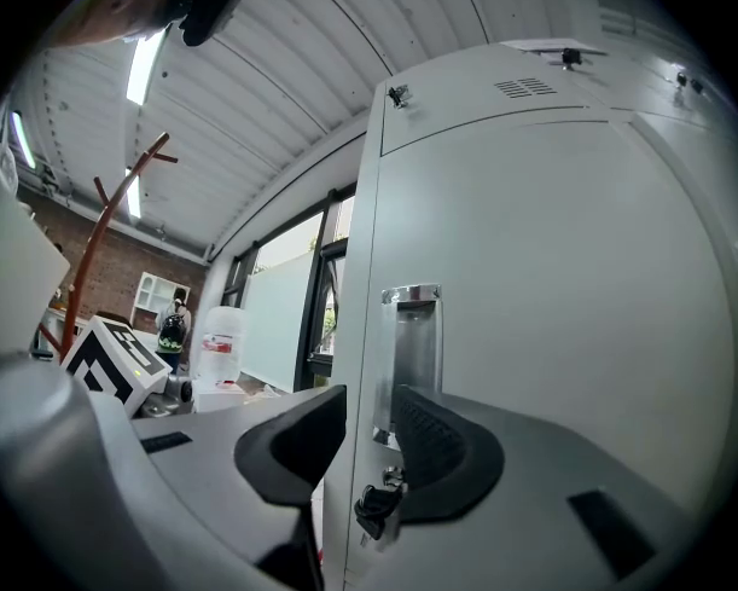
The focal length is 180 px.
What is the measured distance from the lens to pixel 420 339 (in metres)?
0.109

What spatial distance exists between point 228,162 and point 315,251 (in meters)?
1.586

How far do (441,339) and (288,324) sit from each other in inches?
62.09

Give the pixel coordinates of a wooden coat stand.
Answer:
(99, 231)

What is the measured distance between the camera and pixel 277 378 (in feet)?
4.531

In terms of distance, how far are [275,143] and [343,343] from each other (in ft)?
6.959

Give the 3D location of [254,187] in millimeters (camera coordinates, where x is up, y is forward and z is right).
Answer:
(1343, 1859, -1428)

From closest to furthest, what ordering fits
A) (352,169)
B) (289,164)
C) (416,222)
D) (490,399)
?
(490,399), (416,222), (352,169), (289,164)

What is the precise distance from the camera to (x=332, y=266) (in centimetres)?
138.1

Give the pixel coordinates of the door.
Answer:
(546,267)

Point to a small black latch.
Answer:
(377, 509)

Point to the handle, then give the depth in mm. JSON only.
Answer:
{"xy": [413, 340], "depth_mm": 111}

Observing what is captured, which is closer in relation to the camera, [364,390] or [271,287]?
[364,390]

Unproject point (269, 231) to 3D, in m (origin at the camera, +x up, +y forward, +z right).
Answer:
(0.886, 2.264, -1.367)

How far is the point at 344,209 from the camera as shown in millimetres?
1564

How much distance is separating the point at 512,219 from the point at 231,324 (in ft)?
4.039

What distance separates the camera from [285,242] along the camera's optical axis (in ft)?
6.618

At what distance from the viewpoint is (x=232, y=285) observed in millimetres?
2707

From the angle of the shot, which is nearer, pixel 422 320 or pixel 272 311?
pixel 422 320

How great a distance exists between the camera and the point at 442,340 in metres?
0.101

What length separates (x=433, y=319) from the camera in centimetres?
10.8
